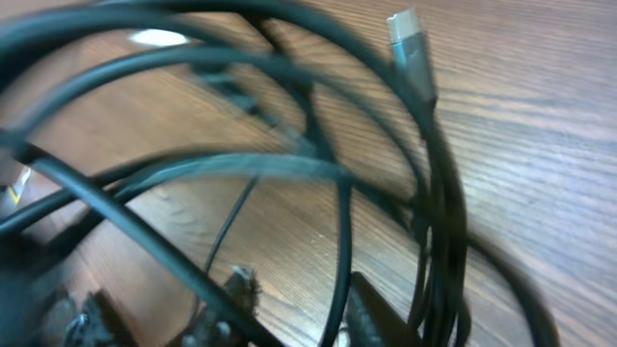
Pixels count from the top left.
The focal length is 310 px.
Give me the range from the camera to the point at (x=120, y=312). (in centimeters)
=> 47.6 cm
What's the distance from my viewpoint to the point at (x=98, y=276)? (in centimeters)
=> 52.0 cm
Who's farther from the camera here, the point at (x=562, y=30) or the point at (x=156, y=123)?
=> The point at (x=156, y=123)
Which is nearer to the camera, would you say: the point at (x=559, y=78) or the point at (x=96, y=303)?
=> The point at (x=559, y=78)
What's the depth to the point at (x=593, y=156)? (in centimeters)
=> 23.5 cm
